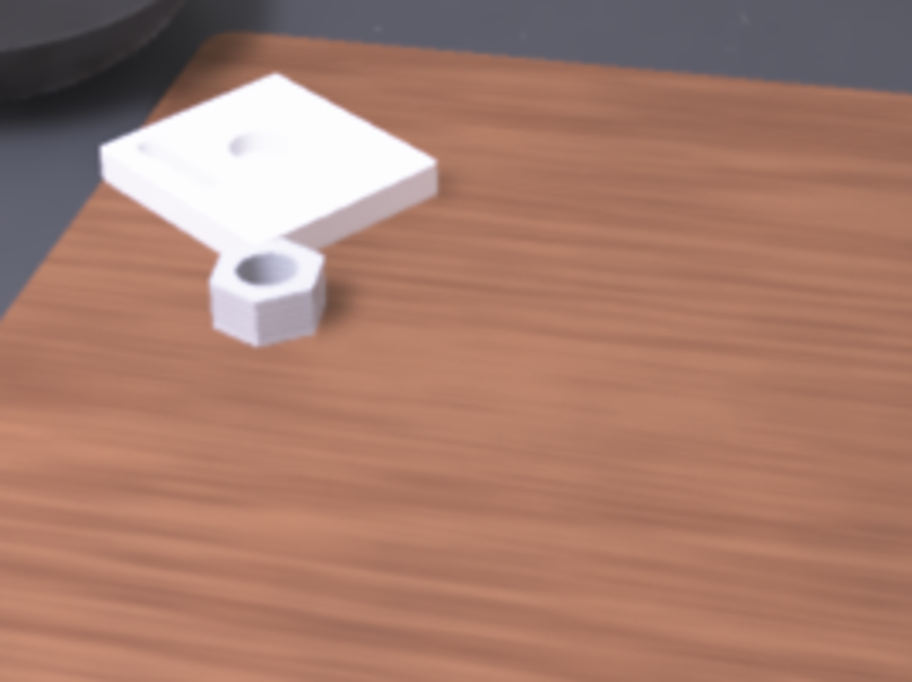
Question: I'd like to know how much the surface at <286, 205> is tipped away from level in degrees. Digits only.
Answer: 1

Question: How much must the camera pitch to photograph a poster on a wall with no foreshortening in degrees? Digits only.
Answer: 34

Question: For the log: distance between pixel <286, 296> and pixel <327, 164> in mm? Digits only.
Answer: 87

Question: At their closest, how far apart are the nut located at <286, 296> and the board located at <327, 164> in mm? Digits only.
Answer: 7

